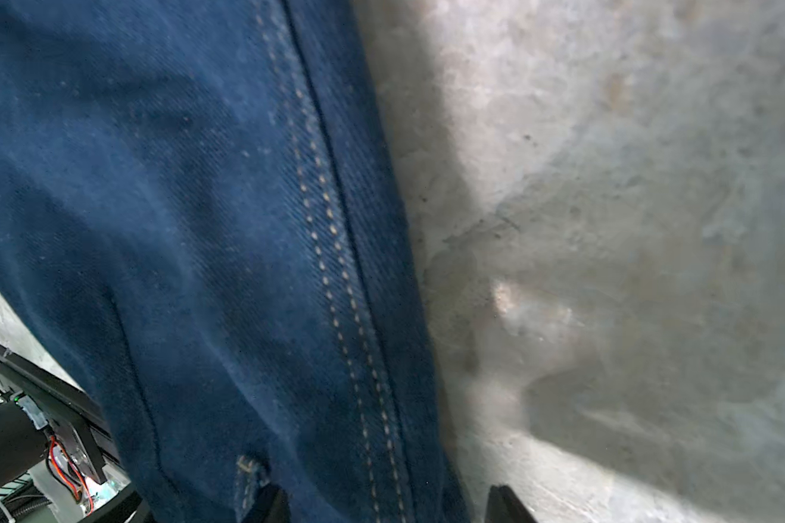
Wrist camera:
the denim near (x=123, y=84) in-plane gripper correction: 5.9 cm to the left / 8.5 cm up
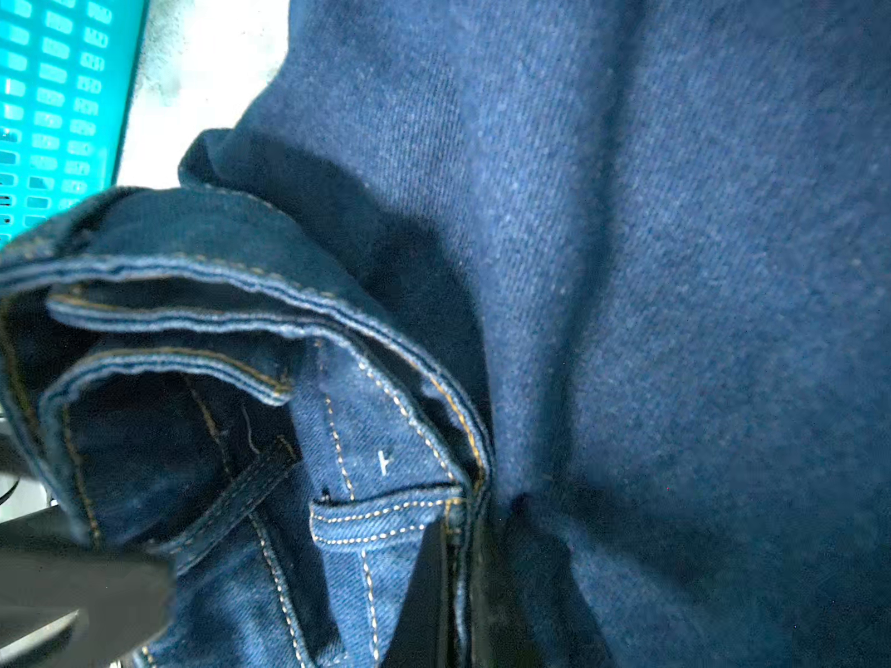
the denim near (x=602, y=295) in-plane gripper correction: 3.2 cm to the right / 5.9 cm up
